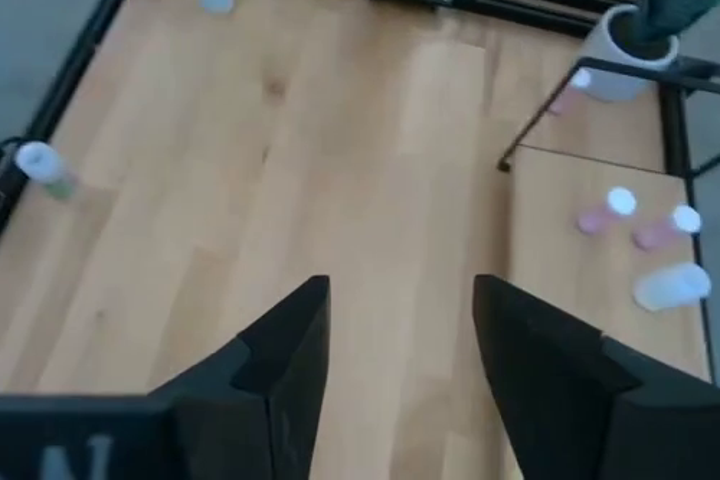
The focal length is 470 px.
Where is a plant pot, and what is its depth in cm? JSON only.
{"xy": [615, 88], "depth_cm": 58.4}
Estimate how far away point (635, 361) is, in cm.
6.6
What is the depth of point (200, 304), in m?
0.460
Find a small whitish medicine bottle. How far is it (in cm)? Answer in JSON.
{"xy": [39, 160], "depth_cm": 44.0}
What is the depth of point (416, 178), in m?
0.539
